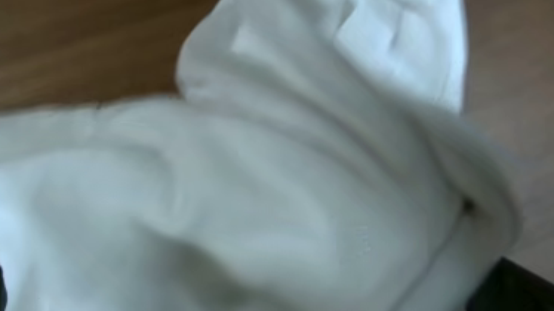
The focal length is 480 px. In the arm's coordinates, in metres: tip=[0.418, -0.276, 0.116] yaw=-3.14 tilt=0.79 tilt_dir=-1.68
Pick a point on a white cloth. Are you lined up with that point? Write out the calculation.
White cloth: at (259, 224)
Spot straight below the gripper: (204, 270)
Error right in the image ≈ 0.023 m
Error up in the image ≈ 0.020 m
Image right, in the arm's axes = (cos(yaw), sin(yaw)) = (cos(-3.14), sin(-3.14)) = (-1.000, -0.002)
Image up, in the arm's axes = (-sin(yaw), cos(yaw)) = (0.002, -1.000)
Move = error right · image right + error up · image up = 0.023 · (-1.000, -0.002) + 0.020 · (0.002, -1.000) = (-0.023, -0.020) m
Target = tip + move = (0.418, -0.276) + (-0.023, -0.020) = (0.395, -0.296) m
Distance to move = √((-0.023)² + (-0.020)²) = 0.030 m
Lined up (within 0.02 m)? 0.030 ≥ 0.02, so no
